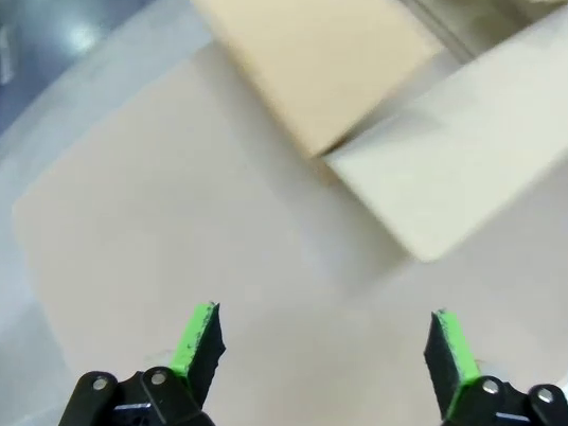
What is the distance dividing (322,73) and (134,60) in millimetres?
1501

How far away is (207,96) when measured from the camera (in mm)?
440

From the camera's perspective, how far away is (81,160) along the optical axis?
45.5 cm

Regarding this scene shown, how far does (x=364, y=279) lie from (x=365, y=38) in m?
0.231

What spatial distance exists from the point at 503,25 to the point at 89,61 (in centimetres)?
172.4

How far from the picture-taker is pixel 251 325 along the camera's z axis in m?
0.389

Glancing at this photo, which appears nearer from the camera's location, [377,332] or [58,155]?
[377,332]

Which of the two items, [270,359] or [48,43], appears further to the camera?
[48,43]

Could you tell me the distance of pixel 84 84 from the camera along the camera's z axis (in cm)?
152.9

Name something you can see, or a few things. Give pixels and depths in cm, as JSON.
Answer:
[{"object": "box", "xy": [466, 144], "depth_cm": 25.1}]

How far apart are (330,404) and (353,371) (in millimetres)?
43

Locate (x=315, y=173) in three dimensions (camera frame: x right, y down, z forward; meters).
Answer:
(0.033, -0.042, 0.405)

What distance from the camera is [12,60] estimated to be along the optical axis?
1666 mm

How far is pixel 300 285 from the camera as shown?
0.389m

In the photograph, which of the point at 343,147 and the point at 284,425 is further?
the point at 284,425

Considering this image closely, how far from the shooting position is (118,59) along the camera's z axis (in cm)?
152.0

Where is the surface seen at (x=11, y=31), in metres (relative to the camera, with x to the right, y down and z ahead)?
(-1.661, -1.110, 1.727)

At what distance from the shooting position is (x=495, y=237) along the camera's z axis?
0.367 m
